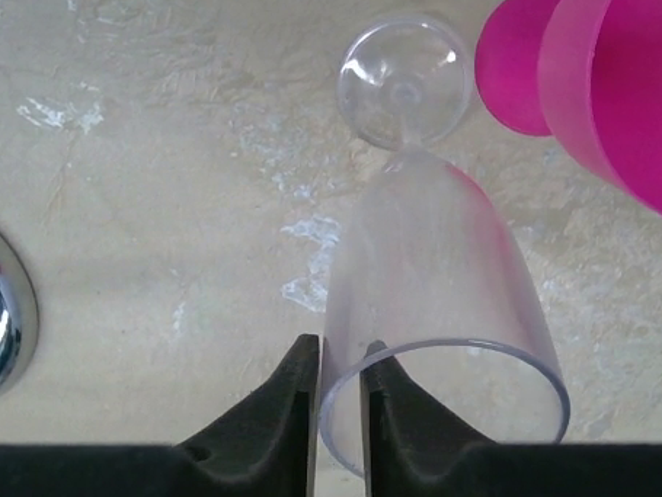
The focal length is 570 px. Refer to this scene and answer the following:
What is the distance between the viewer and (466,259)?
0.13 m

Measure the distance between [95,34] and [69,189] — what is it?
0.278ft

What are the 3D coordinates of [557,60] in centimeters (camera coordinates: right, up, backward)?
(6.6, 5.5, -16.8)

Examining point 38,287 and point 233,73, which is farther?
point 38,287

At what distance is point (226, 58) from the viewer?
301 millimetres

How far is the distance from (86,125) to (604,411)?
354mm

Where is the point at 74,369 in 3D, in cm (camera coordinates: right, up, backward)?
(-16.2, -7.7, -36.0)

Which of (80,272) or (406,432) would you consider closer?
(406,432)

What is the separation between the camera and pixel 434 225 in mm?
141

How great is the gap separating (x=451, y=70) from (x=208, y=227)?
0.515 feet

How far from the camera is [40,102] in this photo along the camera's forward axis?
12.25 inches

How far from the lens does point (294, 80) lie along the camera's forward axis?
0.994ft

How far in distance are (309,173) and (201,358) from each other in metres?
0.13

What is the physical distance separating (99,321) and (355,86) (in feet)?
0.68

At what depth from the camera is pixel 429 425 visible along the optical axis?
8.5 centimetres

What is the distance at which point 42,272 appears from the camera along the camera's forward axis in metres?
0.34

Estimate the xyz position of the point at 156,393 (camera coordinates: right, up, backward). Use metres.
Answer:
(-0.112, -0.093, -0.363)

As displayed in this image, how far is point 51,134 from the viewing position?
316 mm

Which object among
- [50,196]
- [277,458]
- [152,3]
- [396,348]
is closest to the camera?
[277,458]

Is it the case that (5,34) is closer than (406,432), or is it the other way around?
(406,432)

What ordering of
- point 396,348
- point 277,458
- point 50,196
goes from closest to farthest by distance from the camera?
1. point 277,458
2. point 396,348
3. point 50,196

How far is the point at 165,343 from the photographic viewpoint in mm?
352

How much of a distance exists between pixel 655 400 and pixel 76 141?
0.38 metres
